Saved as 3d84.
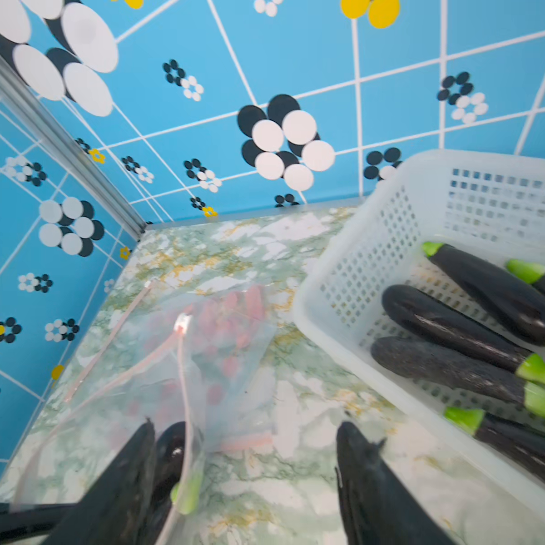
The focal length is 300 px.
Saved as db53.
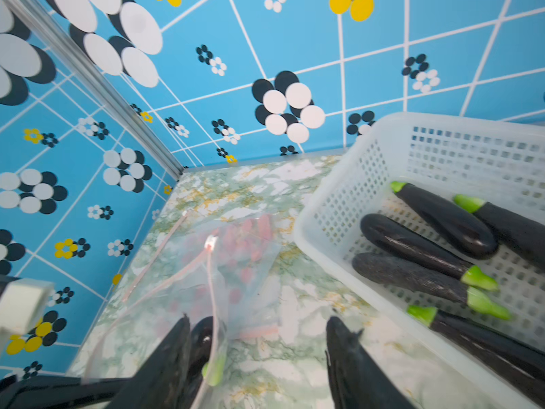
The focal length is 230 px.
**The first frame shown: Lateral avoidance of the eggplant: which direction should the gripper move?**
left

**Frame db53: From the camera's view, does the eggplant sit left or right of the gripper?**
right

